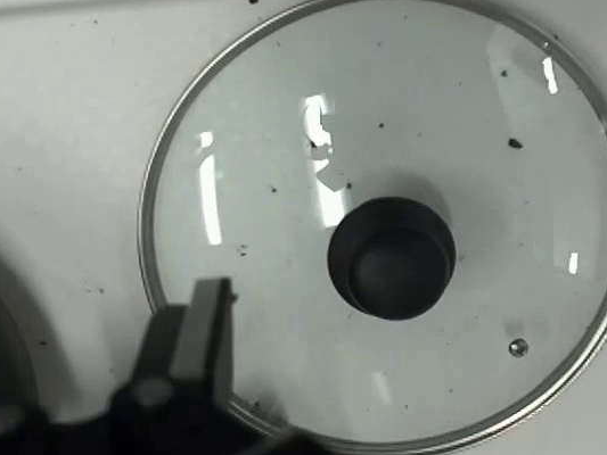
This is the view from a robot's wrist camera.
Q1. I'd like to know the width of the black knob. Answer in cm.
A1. Approx. 5.7 cm

